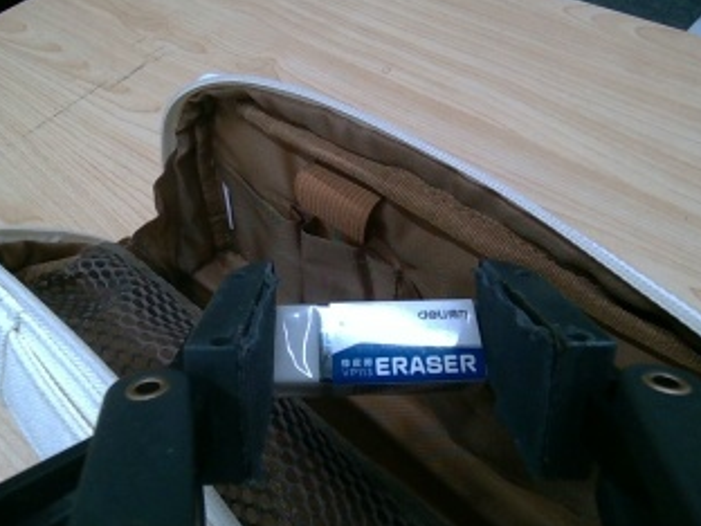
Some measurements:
<question>Is the spot at pixel x=270, y=381 out past 0.04 metres from the camera? Format: JSON</question>
<answer>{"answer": true}</answer>
<question>How much depth separates the spot at pixel x=93, y=414 from the spot at pixel x=135, y=57 in meters? Format: JSON</question>
<answer>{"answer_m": 0.237}</answer>
<question>How far do you reckon the spot at pixel x=219, y=401 is from the spot at pixel x=61, y=43 in meters? Format: JSON</question>
<answer>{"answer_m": 0.385}</answer>
